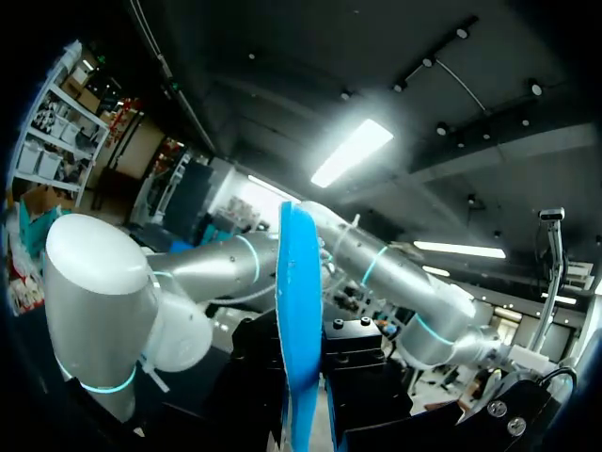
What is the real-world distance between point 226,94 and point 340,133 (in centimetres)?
220.0

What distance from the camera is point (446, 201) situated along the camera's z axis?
2542 mm

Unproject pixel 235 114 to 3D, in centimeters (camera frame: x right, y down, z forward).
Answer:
(-137.4, -227.7, 323.3)

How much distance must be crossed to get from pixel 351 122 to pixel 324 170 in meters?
0.801

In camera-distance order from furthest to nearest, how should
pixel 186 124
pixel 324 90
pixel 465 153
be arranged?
1. pixel 186 124
2. pixel 324 90
3. pixel 465 153

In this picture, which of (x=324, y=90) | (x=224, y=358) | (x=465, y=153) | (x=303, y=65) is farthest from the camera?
(x=324, y=90)

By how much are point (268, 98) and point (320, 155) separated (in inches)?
54.51

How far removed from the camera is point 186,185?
175.5 centimetres

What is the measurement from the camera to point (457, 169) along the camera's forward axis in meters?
1.699

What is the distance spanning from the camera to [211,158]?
13.247ft

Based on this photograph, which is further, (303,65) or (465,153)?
(303,65)

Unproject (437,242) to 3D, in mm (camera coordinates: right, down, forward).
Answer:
(2904, 252, 3688)

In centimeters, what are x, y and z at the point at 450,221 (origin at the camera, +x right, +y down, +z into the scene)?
(262.5, -16.9, 293.4)

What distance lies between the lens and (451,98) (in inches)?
48.14

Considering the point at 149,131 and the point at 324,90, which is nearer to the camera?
the point at 324,90

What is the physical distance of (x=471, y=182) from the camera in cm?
206.3

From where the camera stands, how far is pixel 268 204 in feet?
14.272

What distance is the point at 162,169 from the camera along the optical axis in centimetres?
313.9

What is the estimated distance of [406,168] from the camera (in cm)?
247.1

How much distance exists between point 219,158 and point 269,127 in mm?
1612

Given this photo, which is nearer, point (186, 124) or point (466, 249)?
point (466, 249)

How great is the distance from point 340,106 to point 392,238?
342.1 centimetres

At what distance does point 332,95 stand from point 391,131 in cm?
100.4
